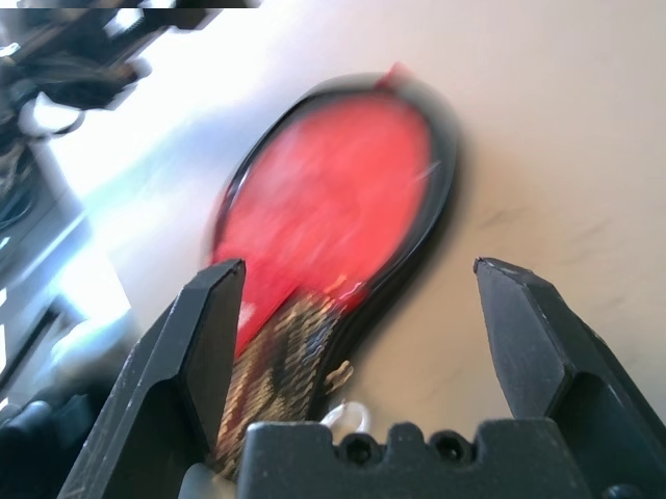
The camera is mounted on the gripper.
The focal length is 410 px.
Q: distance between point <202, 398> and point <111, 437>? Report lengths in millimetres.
approx. 21 millimetres
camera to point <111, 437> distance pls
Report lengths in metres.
approx. 0.063 metres
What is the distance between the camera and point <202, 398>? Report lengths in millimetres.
approx. 82 millimetres
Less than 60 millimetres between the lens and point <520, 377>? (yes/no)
no
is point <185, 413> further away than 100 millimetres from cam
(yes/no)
no
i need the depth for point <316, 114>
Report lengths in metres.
approx. 0.302 metres
